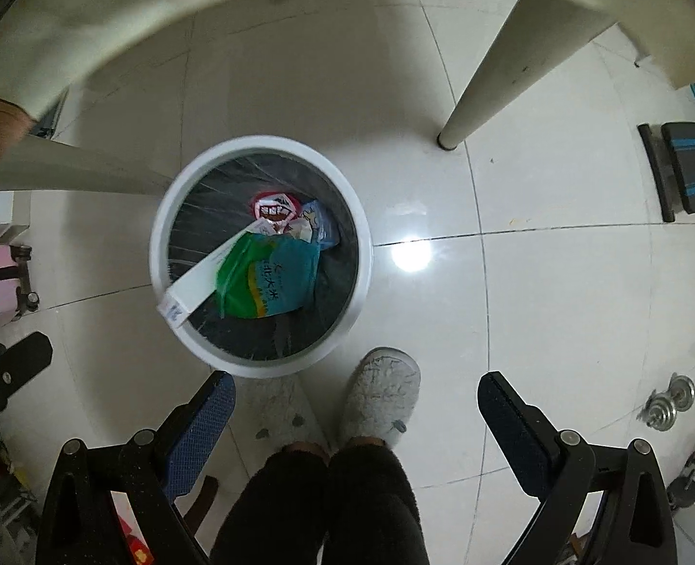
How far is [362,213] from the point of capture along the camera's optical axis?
0.259 meters

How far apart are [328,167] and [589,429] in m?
0.923

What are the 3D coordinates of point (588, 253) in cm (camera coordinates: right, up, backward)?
(53.8, 6.9, -50.0)

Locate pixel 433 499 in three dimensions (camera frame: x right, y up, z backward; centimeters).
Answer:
(21.6, -55.0, -58.1)

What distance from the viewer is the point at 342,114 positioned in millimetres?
493

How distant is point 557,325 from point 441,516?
0.585 meters

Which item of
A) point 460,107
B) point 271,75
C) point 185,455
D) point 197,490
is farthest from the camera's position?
point 197,490

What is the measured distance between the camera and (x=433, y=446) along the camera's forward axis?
0.562m

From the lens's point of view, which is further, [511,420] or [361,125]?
[361,125]

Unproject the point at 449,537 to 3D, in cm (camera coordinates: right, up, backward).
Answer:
(29.9, -76.4, -60.1)

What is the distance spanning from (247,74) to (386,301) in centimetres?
55.2

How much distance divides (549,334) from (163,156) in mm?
918

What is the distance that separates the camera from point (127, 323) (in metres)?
0.552

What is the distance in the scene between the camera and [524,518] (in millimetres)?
592

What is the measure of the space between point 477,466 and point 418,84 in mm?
861

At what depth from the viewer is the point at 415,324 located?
53.2 cm

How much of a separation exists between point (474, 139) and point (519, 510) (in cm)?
101.6

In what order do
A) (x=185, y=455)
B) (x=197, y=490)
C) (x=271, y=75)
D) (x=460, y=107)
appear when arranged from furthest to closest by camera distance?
1. (x=197, y=490)
2. (x=271, y=75)
3. (x=460, y=107)
4. (x=185, y=455)

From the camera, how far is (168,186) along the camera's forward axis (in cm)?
50.6

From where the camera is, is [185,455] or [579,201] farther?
[579,201]

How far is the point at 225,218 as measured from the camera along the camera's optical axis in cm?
38.2

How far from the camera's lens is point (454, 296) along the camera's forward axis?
524 millimetres
